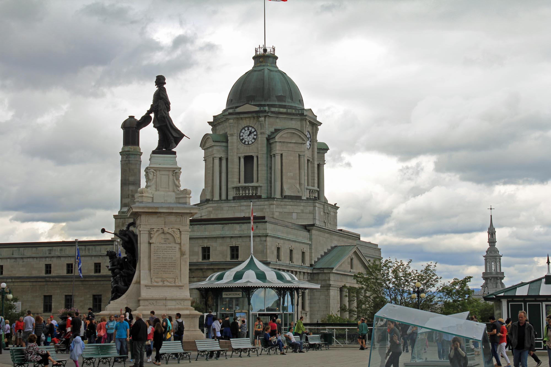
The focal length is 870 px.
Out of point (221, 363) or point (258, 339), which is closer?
point (221, 363)

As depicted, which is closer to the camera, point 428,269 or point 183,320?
point 183,320

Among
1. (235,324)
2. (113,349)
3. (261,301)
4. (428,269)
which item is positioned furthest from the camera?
(428,269)

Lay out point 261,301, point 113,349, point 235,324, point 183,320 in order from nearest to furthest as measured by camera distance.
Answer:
point 113,349 → point 183,320 → point 235,324 → point 261,301

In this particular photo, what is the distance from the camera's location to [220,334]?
3706 cm

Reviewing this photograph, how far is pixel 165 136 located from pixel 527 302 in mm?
16233

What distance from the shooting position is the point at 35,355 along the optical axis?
74.3 feet

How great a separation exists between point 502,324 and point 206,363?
9.54 metres

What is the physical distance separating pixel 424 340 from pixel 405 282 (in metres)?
48.2

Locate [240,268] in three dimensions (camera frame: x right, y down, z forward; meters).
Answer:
(-1.85, 4.50, 45.66)

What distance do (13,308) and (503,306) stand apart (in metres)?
47.1

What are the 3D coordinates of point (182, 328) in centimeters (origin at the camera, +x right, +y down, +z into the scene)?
(-322, 503, 3009)

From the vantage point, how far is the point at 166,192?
3297 cm

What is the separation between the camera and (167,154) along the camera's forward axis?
3381 cm

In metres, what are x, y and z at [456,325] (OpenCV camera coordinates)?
(3.66, 2.88, 17.52)

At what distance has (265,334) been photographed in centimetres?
3584

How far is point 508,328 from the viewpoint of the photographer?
2977 cm

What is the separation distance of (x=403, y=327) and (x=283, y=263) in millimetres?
58411

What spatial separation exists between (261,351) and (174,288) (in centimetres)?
483

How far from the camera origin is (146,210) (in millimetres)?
31938

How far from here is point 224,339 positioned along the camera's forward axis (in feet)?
120

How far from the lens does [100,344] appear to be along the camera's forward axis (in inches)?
1024
